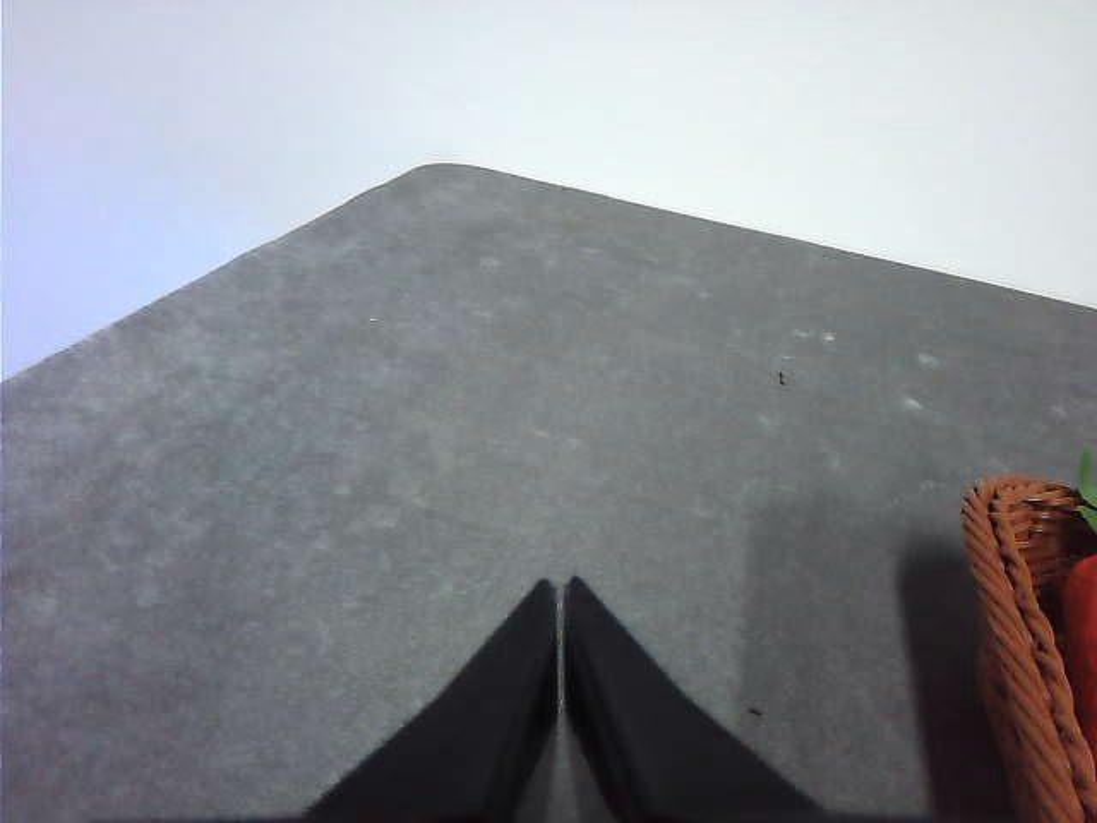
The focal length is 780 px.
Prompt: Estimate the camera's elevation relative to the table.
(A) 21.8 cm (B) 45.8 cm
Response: (A) 21.8 cm

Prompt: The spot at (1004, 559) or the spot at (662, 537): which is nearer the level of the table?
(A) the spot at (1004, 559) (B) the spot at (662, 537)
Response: (B) the spot at (662, 537)

